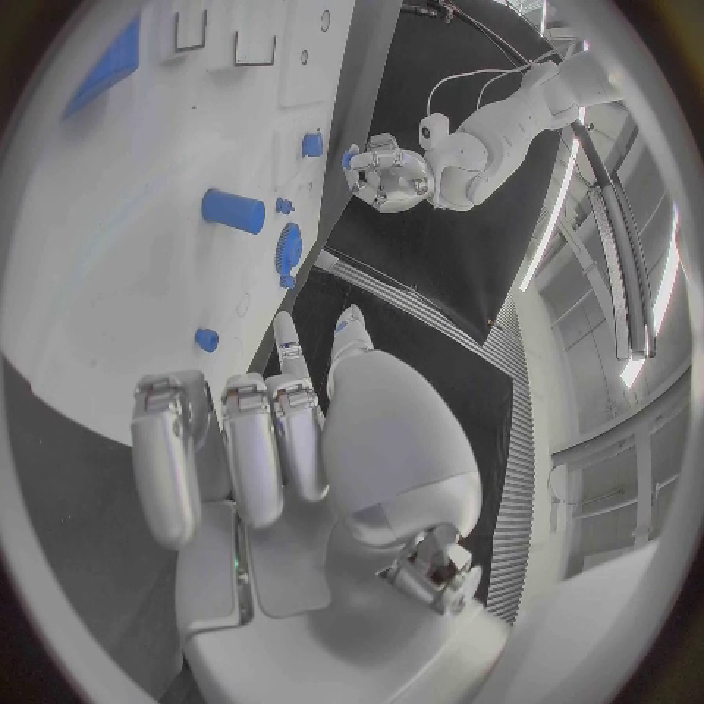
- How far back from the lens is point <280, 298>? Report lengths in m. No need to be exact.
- 0.32 metres.
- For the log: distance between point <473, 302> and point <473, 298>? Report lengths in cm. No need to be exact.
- 3 centimetres.
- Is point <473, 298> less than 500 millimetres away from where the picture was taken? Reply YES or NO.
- NO.
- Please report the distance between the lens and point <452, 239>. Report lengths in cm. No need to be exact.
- 96 centimetres.
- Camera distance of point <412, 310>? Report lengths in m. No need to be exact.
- 1.23 metres.
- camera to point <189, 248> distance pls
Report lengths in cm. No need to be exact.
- 9 centimetres.
